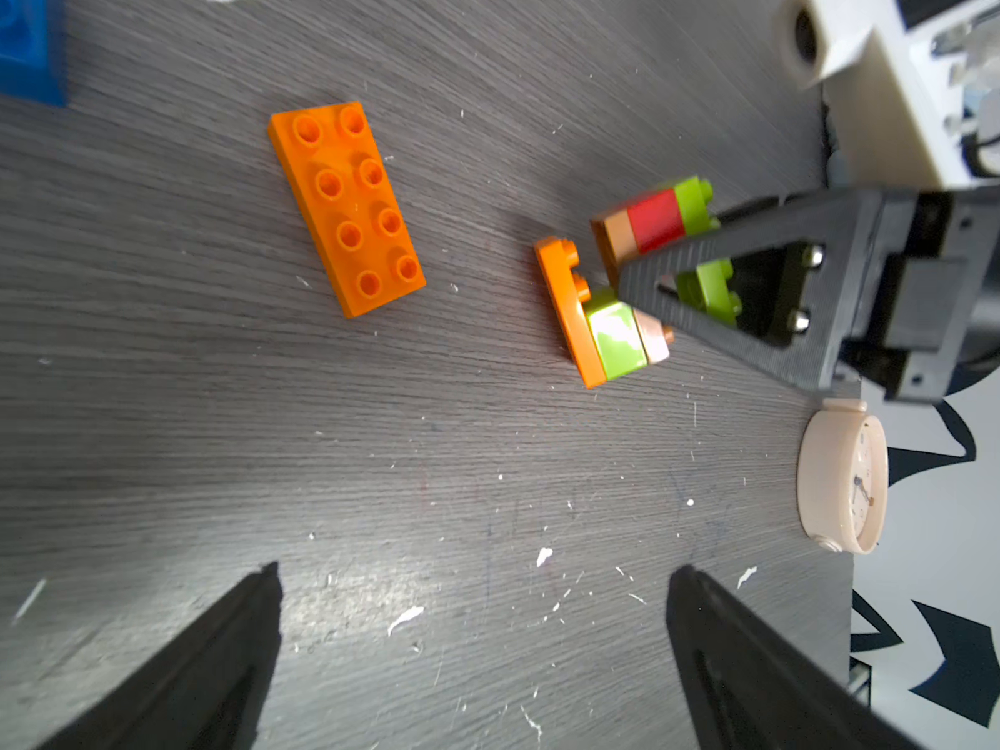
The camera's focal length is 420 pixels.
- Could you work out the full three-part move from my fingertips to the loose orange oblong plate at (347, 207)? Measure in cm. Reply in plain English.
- The fingertips need to go 4.1 centimeters to the left, 6.8 centimeters up and 8.8 centimeters forward.
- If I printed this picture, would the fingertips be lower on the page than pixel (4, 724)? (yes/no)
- No.
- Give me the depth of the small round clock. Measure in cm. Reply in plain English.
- I'd estimate 36.7 centimeters.
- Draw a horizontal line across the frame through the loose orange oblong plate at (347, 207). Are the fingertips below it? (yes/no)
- Yes.
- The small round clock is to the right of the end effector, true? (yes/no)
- Yes.
